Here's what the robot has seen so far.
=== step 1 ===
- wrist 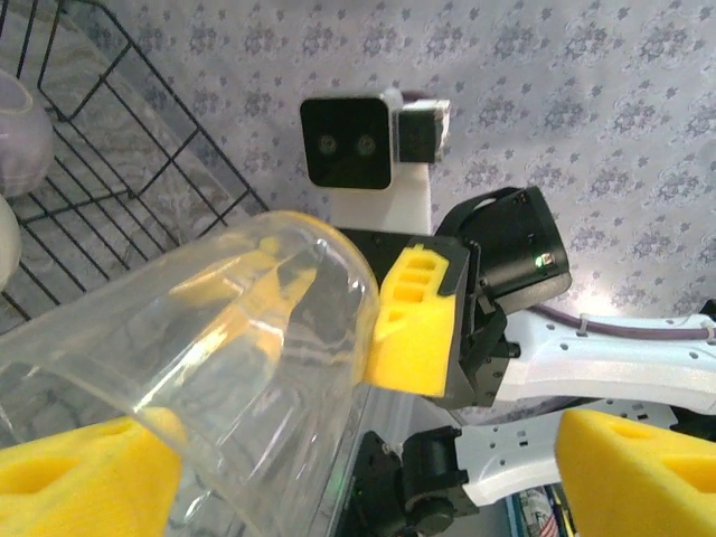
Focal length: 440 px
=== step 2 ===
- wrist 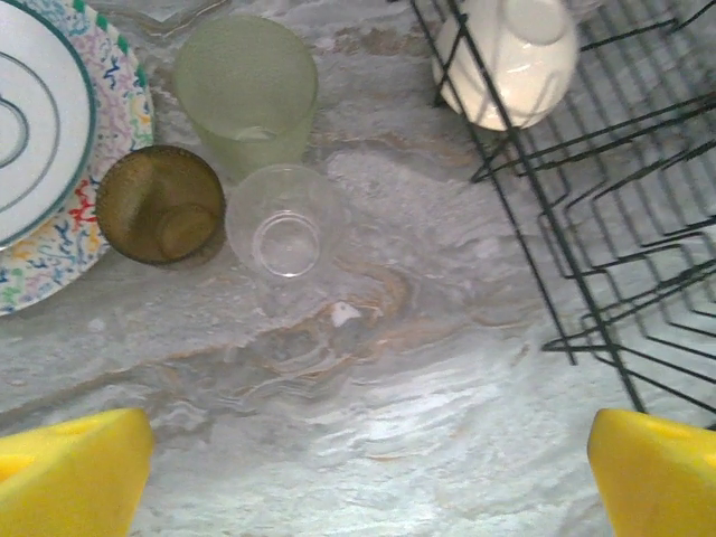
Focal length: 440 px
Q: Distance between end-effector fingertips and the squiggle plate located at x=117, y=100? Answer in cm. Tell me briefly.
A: I'd put it at 33.9 centimeters.
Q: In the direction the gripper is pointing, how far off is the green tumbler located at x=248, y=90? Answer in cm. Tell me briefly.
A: 19.1 centimeters more.
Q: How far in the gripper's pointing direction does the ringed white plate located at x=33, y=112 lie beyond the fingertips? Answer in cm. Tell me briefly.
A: About 25.7 centimeters, forward only.
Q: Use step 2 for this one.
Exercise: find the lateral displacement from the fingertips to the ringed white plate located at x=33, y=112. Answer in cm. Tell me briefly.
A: Roughly 24.0 centimeters left for the ringed white plate located at x=33, y=112.
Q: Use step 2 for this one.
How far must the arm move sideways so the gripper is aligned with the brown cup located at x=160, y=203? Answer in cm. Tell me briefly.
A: For the brown cup located at x=160, y=203: 15.3 centimeters left.
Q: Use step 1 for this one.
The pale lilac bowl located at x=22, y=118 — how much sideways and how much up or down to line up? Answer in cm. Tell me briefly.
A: 27.0 centimeters left and 3.1 centimeters up, then it's aligned.
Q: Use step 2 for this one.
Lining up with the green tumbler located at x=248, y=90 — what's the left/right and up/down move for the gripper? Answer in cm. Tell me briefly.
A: That's 6.8 centimeters left and 5.6 centimeters up.
